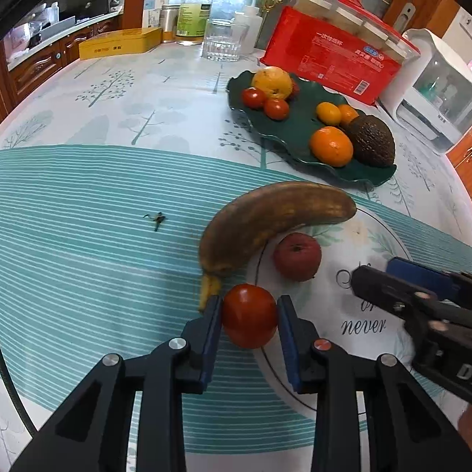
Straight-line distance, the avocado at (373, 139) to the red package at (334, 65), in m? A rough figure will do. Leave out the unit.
0.27
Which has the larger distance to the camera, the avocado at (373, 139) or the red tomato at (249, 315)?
avocado
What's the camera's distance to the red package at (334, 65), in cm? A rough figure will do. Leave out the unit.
31
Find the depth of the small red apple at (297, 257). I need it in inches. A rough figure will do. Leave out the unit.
5
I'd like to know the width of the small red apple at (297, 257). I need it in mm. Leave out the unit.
31
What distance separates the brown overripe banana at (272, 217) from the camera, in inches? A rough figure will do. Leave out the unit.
5
